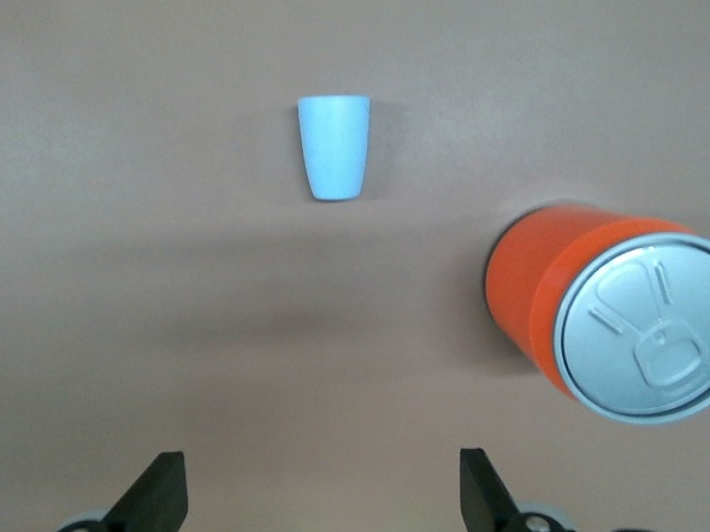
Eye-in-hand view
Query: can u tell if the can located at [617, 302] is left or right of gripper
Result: Right.
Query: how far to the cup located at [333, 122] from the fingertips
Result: About 38.5 centimetres.
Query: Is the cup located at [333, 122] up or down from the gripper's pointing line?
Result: Up.
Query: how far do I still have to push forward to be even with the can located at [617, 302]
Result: About 21.6 centimetres.
